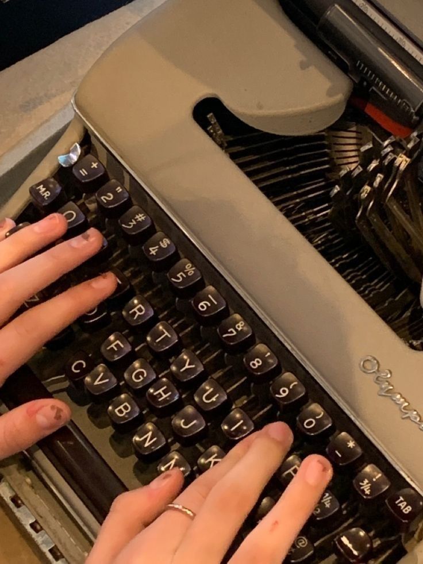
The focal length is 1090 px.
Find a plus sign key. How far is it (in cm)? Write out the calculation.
Location: (89, 174)
Opposite edges: (86, 154), (92, 192)
Span in pixels = sqrt((92 - 86)^2 + (192 - 154)^2) = 38 px
Physical span: about 1.8 cm
Depth = focal length * physical span / span in pixels = 1090 * 1.8 / 38 = 51.6 cm
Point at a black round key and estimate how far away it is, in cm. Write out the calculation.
Location: (124, 413)
Opposite edges: (122, 394), (127, 432)
Span in pixels = sqrt((127 - 122)^2 + (432 - 394)^2) = 38 px
Physical span: about 1.8 cm
Depth = focal length * physical span / span in pixels = 1090 * 1.8 / 38 = 51.6 cm
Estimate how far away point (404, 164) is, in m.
0.494
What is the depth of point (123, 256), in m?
0.556
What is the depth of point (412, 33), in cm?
50.7
